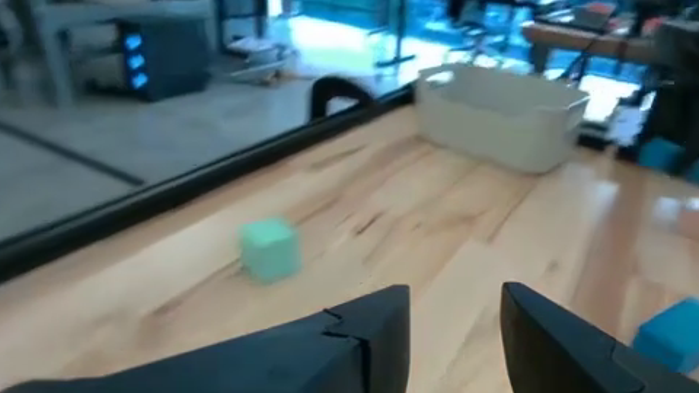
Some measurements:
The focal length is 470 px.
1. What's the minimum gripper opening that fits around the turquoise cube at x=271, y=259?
approximately 3.9 cm
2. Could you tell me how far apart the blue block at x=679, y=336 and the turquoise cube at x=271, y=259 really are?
approximately 26.1 cm
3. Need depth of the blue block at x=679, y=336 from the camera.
approximately 27.3 cm
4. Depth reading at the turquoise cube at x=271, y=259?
approximately 32.5 cm
